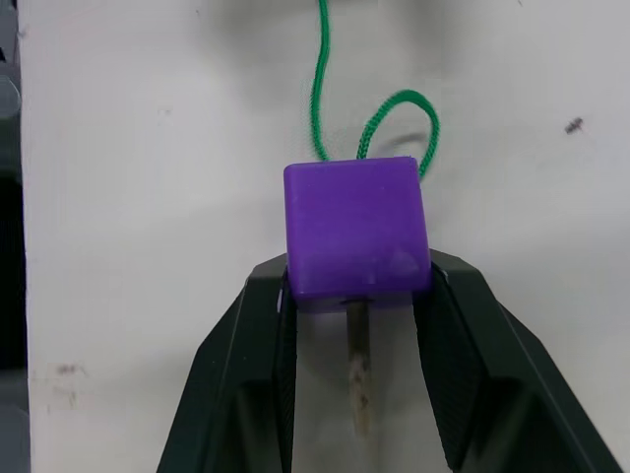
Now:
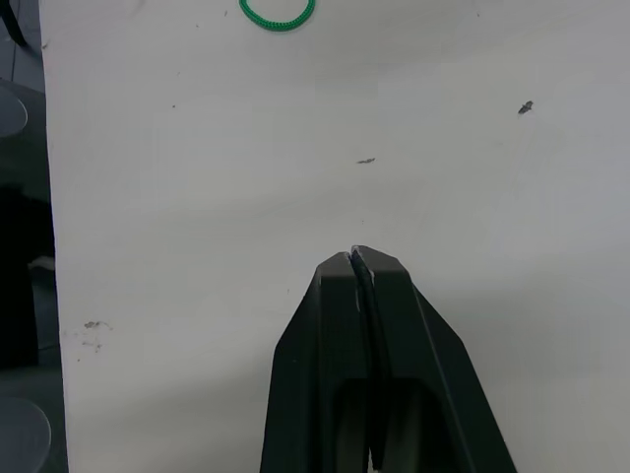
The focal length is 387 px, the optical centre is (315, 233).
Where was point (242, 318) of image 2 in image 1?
hidden
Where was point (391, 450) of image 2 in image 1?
on the gripper
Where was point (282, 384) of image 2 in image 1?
on the gripper
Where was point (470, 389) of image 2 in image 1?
on the gripper
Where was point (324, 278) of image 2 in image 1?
on the gripper
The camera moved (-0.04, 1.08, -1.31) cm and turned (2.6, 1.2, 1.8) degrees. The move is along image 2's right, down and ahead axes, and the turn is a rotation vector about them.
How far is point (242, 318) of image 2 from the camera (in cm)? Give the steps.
Same point in image 1: hidden, so can't triangulate
Depth by eye ≈ 11.6 cm
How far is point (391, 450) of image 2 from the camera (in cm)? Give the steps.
Same point in image 1: it moves with the camera, so can't triangulate
Depth by eye ≈ 6.2 cm
